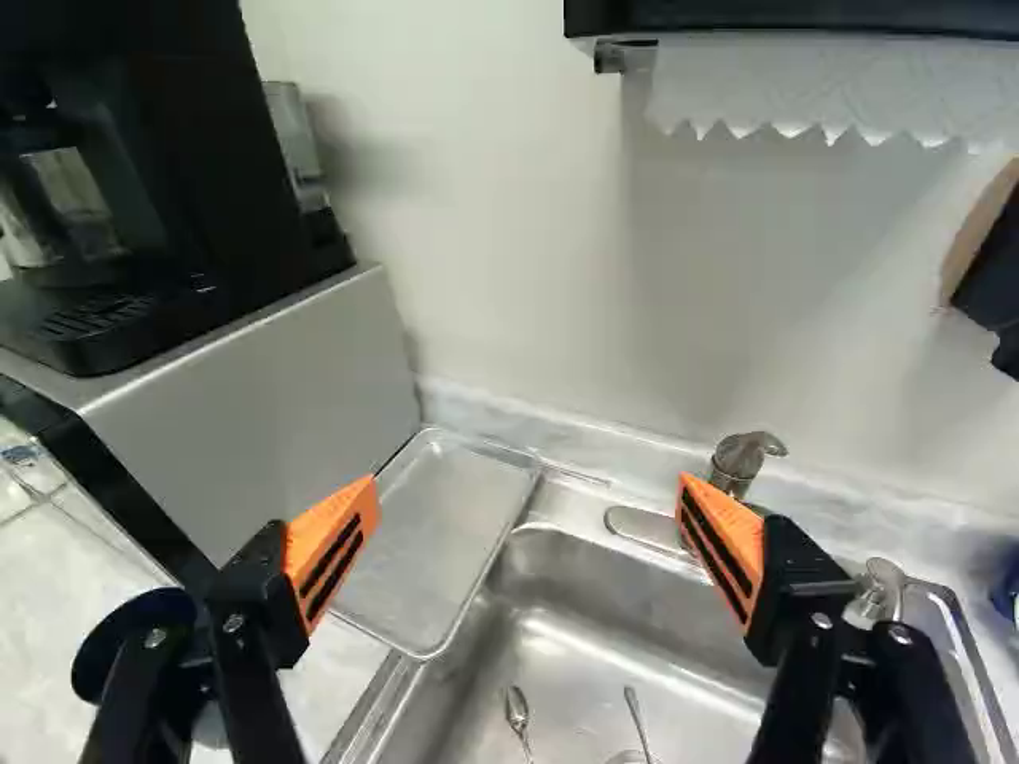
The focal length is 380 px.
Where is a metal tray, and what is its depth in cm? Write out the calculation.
Position in the image: (454, 492)
Edges: (372, 634), (478, 441)
Apparent span = sqrt((478 - 372)**2 + (634 - 441)**2) = 220 px
Real span ~ 31.7 cm
Distance from the camera = focal length * real span / apparent span = 380 * 31.7 / 220 = 54.8 cm
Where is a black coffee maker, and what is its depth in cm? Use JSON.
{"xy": [153, 222], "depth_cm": 32.3}
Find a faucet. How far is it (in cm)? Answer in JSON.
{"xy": [737, 460], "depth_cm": 41.4}
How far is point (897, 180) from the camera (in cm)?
33.1
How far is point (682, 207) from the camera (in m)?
0.406
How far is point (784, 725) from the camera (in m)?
0.081
